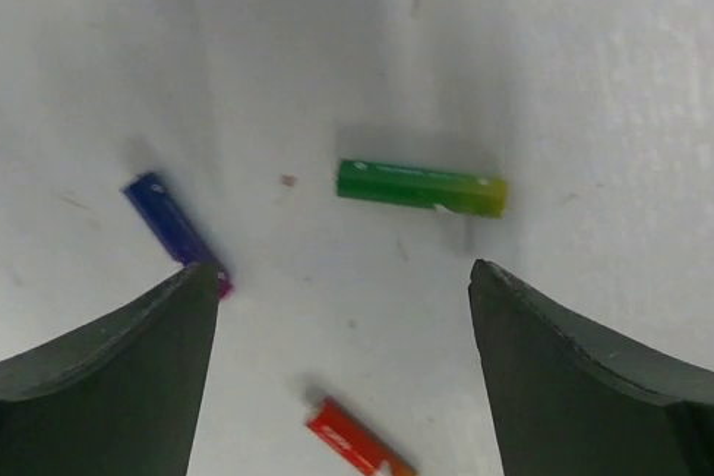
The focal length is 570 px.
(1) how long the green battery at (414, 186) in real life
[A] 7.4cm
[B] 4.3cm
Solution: [B]
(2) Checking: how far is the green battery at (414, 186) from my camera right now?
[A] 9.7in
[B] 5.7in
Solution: [B]
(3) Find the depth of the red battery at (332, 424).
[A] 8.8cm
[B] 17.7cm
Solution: [B]
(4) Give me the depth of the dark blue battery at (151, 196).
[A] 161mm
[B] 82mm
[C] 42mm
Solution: [A]
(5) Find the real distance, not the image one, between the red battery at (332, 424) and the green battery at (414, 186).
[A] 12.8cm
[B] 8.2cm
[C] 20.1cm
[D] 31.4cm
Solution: [B]
